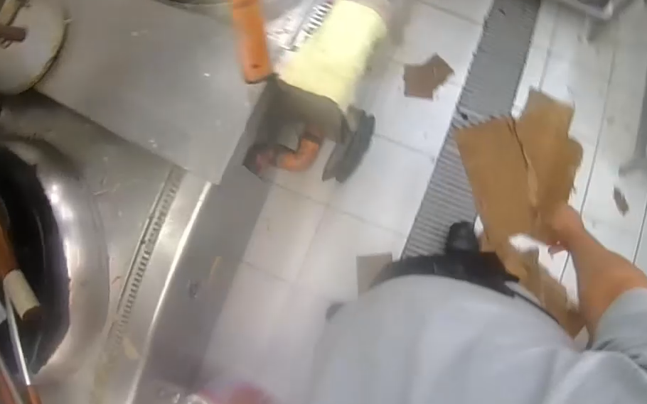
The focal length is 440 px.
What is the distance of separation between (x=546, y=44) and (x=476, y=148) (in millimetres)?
575

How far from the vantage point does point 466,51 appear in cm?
159.6

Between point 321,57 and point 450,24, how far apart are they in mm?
1096

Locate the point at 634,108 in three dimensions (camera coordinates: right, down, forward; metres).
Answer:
(1.335, -0.378, 1.506)

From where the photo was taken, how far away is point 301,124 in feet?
4.49

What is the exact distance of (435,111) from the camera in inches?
61.70

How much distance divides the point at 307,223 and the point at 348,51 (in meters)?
0.89

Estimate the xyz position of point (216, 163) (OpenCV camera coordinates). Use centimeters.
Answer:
(-19.1, -6.6, 76.0)

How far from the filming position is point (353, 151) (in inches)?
48.38

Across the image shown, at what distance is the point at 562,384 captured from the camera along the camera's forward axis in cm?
21.7

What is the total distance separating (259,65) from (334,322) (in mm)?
328

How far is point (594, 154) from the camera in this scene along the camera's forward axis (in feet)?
4.97

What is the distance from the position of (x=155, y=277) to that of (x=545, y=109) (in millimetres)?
1518

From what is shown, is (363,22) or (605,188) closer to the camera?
(363,22)

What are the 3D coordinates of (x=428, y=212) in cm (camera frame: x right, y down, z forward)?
(37.2, 4.1, 152.9)

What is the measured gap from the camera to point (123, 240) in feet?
2.72

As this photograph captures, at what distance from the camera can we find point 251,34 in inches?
21.25

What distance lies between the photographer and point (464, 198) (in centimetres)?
151.8

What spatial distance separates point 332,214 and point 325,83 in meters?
0.84
